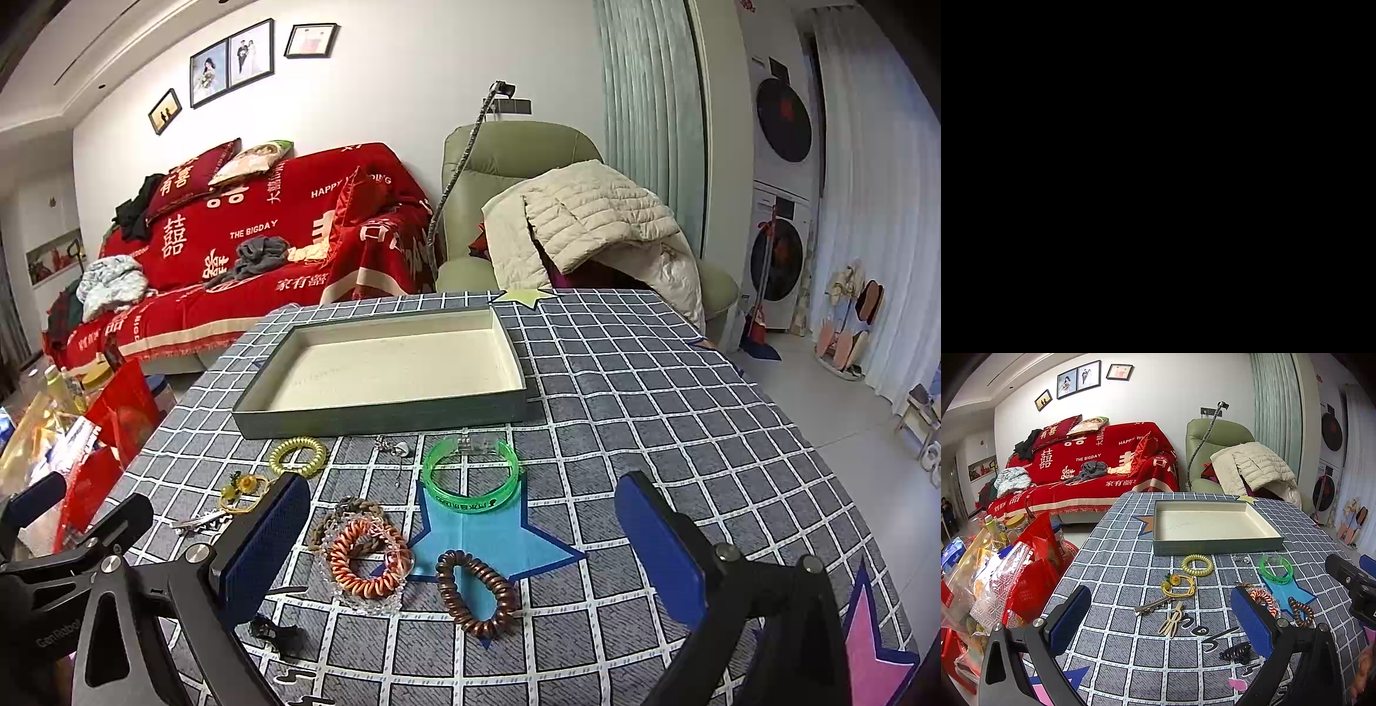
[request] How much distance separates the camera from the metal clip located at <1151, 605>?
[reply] 21.6 centimeters
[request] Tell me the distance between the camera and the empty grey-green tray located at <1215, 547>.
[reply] 30.3 centimeters
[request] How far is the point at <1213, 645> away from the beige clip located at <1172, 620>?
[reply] 6.3 centimeters
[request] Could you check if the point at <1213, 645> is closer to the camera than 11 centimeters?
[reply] nope
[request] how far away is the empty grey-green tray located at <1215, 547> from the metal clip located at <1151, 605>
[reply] 16.2 centimeters
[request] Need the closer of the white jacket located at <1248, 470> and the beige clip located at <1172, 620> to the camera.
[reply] the beige clip
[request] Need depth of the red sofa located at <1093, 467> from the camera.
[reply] 132.4 centimeters
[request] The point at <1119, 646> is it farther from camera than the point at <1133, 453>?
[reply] nope
